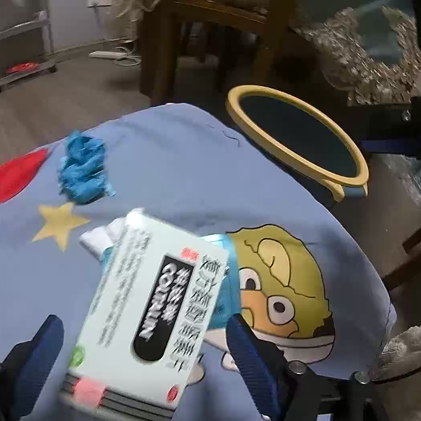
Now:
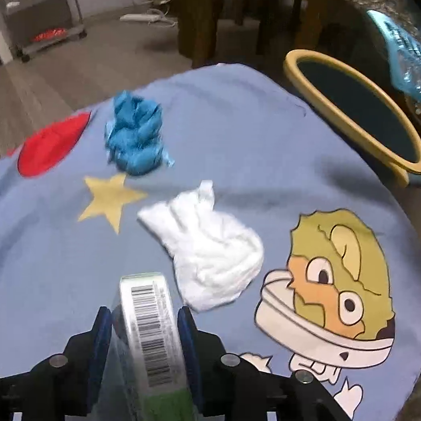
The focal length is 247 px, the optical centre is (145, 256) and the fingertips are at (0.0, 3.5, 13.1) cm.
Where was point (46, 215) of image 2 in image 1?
[5, 237]
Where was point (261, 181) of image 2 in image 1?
[190, 205]
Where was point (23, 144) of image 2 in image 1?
out of view
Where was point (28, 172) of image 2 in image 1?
out of view
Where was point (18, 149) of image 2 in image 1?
out of view
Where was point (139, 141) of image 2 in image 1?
[85, 175]
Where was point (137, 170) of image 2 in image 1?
[82, 199]
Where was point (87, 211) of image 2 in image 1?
[40, 234]
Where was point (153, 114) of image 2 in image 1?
[96, 152]
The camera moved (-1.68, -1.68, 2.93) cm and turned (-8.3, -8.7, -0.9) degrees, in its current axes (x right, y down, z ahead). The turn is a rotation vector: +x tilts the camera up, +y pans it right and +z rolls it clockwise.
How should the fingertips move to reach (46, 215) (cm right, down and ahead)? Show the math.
Match in image 1: (5, 237)
Lens distortion: significant, but it mostly cancels in the depth
Corrected for the turn = (5, 237) rotated by (8.3, 8.7, 0.9) degrees = (49, 201)
Parallax in y = 201 − 215 = -14 px
Pixels from centre = 201 − 256 = -55 px
Depth = (focal length × move down − pixels from centre × move ahead) / parallax = (247 × (-1.68) − (-55) × 2.93) / (-14) = (-414.96 − (-161.15)) / (-14) = -253.81 / (-14) = 18.1 cm
Right of the camera ≈ -7.7 cm
Down from the camera ≈ -3.2 cm
From the fingertips = (right, down, depth) − fingertips = (-7.7, -3.2, 18.1) − (0.0, 3.5, 13.1) = (-7.7, -6.7, 5.0) cm
Would closing now pinch that exact spot? no
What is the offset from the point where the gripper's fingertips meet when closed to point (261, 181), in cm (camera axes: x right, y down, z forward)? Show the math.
Match in image 1: (190, 205)
Lens distortion: too large to triangulate
Depth by eye ≈ 17.3 cm
Right of the camera ≈ 9.2 cm
Down from the camera ≈ -5.9 cm
From the fingertips = (right, down, depth) − fingertips = (9.2, -5.9, 17.3) − (0.0, 3.5, 13.1) = (9.2, -9.4, 4.2) cm
Would closing now pinch that exact spot? no
